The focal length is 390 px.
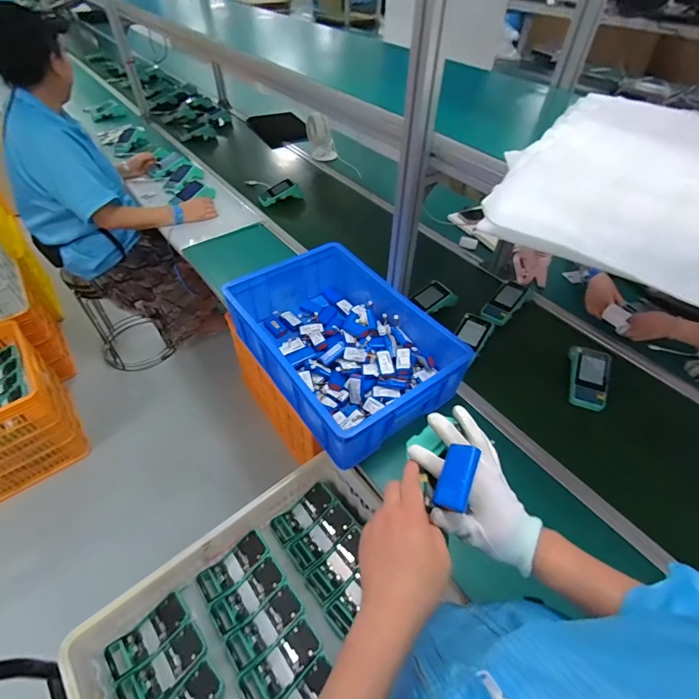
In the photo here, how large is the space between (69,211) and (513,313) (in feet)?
4.871

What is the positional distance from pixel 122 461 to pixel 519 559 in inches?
78.69

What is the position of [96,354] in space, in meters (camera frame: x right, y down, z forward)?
(-1.245, 0.027, 1.904)

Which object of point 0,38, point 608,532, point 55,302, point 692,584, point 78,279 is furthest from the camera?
point 55,302

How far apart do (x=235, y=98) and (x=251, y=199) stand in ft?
4.259

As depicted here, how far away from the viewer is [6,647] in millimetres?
1355

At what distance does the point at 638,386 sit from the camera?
102.0cm

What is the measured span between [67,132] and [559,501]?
67.08 inches

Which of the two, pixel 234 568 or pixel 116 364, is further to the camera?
pixel 116 364

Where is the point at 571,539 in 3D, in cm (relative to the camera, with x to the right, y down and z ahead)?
(44.3, 37.7, 77.1)

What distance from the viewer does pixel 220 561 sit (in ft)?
3.168

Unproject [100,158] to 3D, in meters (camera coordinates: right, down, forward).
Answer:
(-0.869, -0.667, 1.350)

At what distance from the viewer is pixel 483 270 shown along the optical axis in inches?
52.86

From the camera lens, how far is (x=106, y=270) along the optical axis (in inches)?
60.01

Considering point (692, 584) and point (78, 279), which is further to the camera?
point (78, 279)

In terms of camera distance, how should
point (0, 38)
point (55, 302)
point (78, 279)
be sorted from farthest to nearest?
point (55, 302)
point (78, 279)
point (0, 38)

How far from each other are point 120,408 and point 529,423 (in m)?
1.874

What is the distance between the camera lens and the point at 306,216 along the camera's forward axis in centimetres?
161.9

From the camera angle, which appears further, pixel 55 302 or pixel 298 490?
pixel 55 302

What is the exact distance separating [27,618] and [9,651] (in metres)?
0.104

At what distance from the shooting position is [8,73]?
3.832 feet

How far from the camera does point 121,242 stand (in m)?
1.550

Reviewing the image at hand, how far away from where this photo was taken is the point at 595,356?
0.975 metres
